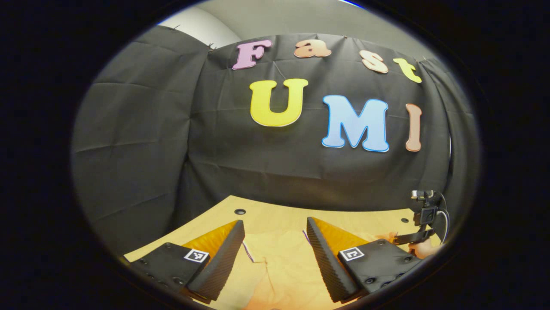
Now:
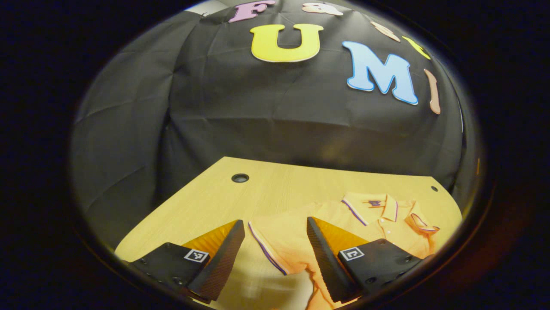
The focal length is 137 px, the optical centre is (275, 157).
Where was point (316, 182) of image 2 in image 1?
[289, 218]
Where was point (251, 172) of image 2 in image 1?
[248, 208]
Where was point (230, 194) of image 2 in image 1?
[233, 222]
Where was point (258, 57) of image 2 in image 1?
[255, 120]
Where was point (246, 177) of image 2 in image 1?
[244, 211]
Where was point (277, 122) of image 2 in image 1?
[268, 174]
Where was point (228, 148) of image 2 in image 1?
[234, 190]
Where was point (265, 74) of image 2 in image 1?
[261, 137]
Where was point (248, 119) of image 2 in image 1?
[248, 171]
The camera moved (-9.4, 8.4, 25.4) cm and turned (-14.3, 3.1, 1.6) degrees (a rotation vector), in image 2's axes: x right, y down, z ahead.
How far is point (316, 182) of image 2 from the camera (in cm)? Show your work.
In image 1: (289, 218)
Lens distortion: too large to triangulate
Estimated depth ≈ 43.6 cm
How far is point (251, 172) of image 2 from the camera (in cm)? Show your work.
In image 1: (248, 208)
Lens distortion: too large to triangulate
Estimated depth ≈ 48.6 cm
